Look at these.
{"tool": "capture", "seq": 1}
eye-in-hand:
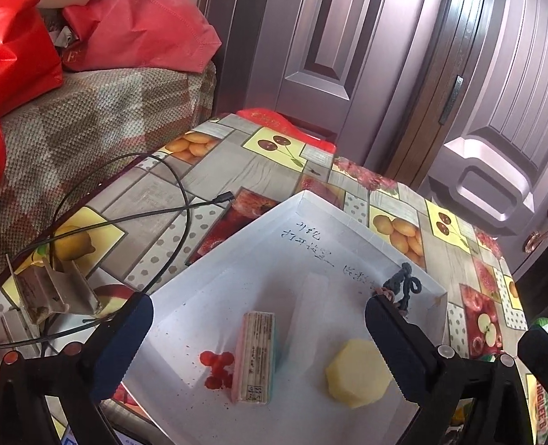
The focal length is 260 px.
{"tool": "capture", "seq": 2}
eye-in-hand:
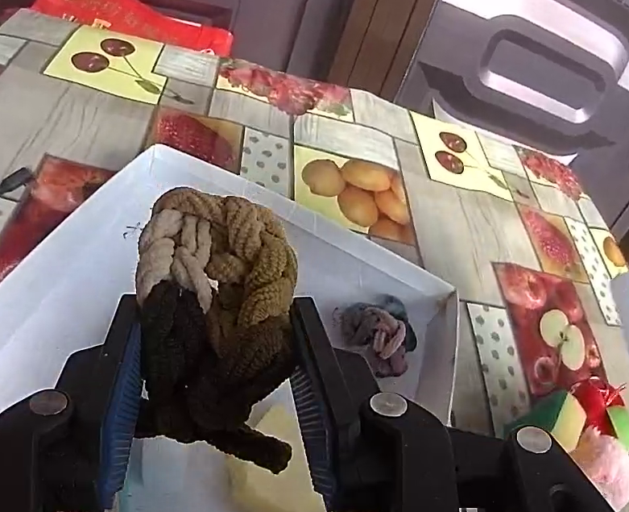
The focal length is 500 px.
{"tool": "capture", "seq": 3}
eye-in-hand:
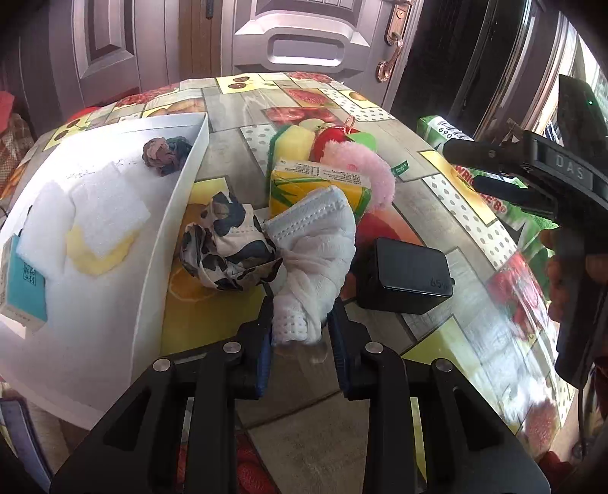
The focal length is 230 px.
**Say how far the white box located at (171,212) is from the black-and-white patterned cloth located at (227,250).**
Just about 2.5 in.

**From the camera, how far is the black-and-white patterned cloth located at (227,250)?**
Looks like 4.6 in.

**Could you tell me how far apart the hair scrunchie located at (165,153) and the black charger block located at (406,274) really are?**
That's roughly 9.2 in.

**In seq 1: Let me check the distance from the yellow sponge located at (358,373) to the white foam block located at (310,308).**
3.5 in or so.

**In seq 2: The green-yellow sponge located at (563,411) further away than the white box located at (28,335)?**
Yes

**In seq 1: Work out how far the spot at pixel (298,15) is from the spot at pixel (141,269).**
Approximately 30.4 in.

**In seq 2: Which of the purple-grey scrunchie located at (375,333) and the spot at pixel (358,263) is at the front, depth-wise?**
The purple-grey scrunchie located at (375,333), I think.

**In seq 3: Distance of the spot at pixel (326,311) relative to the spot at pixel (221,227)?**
Close to 2.7 in.

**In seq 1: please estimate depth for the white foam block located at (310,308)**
The depth is 10.2 in.

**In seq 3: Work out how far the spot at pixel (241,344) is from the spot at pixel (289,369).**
roughly 2.7 in

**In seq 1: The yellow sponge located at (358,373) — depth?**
About 7.6 in.

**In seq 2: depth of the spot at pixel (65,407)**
It's 2.9 in away.

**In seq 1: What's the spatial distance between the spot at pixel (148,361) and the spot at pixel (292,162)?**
approx 15.7 in

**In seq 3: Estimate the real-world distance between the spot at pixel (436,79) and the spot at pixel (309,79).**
It comes to 60.2 in.

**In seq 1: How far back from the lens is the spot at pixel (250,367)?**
The spot at pixel (250,367) sits about 6.0 in away.

